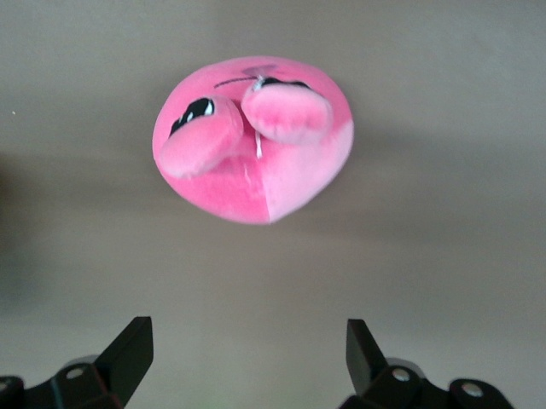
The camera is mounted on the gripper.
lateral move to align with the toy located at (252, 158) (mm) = 5 to the left
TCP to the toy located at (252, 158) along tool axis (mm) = 87
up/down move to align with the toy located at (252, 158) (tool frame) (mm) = 85 up
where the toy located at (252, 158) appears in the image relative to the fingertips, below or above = above
